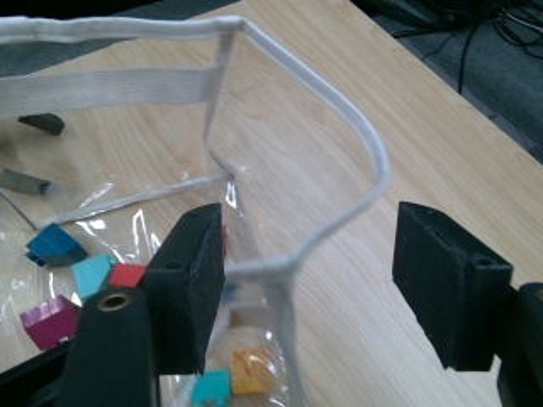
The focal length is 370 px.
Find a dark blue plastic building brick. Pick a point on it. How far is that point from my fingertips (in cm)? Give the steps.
Where the fingertips would meet: pixel (306, 225), depth ~ 11.2 cm
Dark blue plastic building brick: pixel (56, 250), depth ~ 31.1 cm
Forward = object depth - fingertip depth = 31.1 - 11.2 = 19.9 cm
Right of the fingertips ~ -19.6 cm
Down from the fingertips ~ 3.3 cm
Total distance = sqrt(forward**2 + right**2 + down**2) = sqrt(19.9**2 + (-19.6)**2 + 3.3**2) = 28.1 cm
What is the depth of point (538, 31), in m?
1.58
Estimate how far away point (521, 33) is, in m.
1.57
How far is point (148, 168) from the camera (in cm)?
39.5
